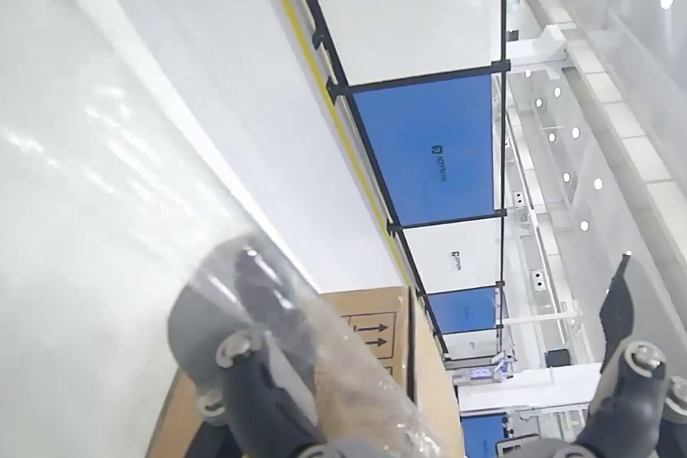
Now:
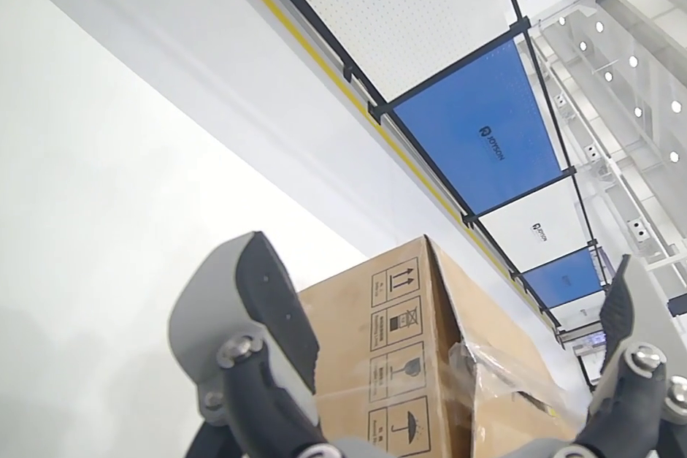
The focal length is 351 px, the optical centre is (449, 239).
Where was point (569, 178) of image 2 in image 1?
[499, 219]
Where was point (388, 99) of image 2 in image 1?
[351, 83]
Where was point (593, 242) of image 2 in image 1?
[500, 283]
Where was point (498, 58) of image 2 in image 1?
[471, 85]
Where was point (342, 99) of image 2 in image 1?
[302, 64]
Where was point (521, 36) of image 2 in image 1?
[499, 75]
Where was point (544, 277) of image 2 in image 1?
[446, 303]
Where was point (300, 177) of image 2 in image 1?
[231, 131]
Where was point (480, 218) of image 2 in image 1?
[404, 230]
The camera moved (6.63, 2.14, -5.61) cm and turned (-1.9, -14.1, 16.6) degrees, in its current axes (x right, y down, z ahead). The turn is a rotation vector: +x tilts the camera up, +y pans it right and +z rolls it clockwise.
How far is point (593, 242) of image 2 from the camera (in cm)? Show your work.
In image 1: (500, 283)
Lens distortion: small
With the camera's turn undone = (500, 283) rotated by (1.9, 14.1, -16.6) degrees = (602, 244)
Shift in x = 602 − 593 = 9 px, too small to triangulate
Depth by eye ≈ 417.5 cm
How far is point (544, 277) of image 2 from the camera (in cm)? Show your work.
In image 1: (446, 303)
Lens distortion: small
With the camera's turn undone = (446, 303) rotated by (1.9, 14.1, -16.6) degrees = (550, 279)
Shift in x = 550 − 544 = 6 px, too small to triangulate
Depth by eye ≈ 467.6 cm
